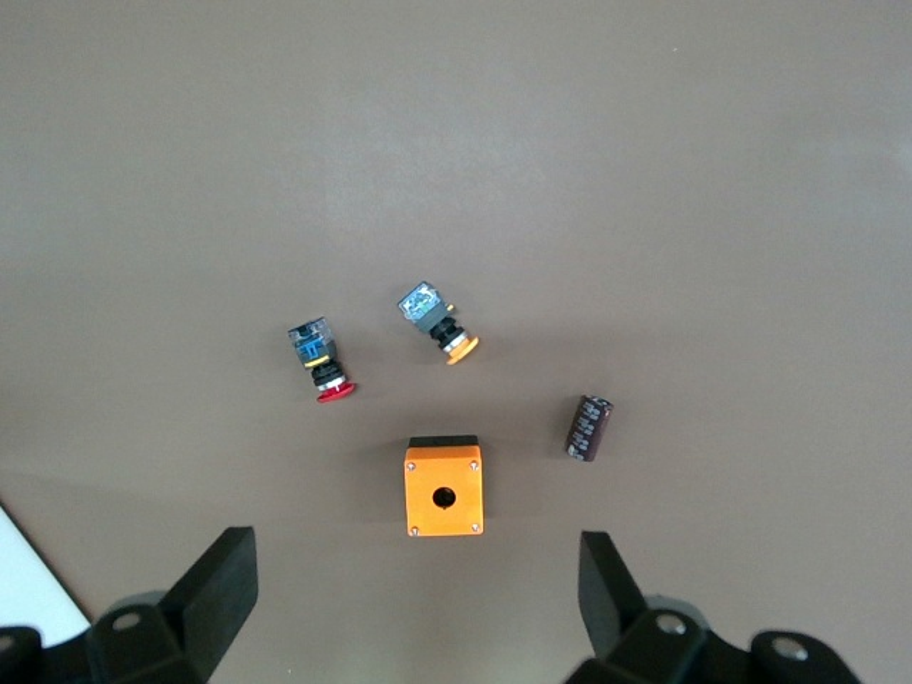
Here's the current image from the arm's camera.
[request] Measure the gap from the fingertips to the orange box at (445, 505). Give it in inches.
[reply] approximately 14.7 in
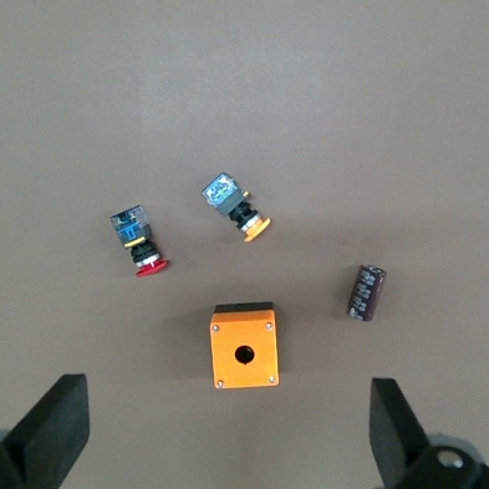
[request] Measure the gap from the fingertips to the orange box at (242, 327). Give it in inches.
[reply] approximately 14.7 in
